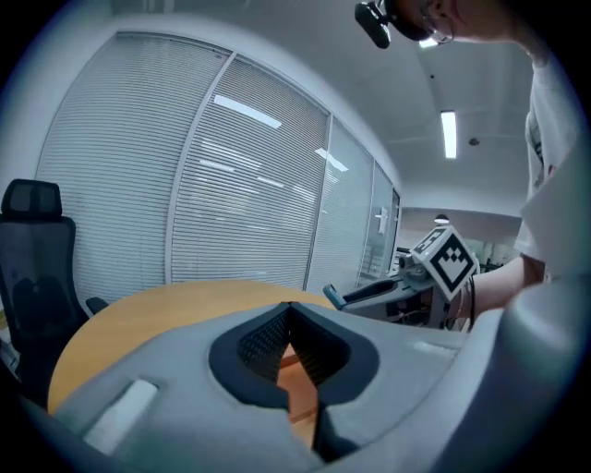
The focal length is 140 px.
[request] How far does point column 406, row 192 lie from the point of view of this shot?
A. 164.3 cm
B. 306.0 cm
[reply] B
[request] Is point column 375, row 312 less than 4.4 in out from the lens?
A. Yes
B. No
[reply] B
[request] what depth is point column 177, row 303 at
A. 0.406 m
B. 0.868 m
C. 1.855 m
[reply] A
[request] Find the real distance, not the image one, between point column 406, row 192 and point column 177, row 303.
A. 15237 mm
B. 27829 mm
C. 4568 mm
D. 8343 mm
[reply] C
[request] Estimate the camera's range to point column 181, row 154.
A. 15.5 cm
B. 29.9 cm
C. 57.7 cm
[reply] C
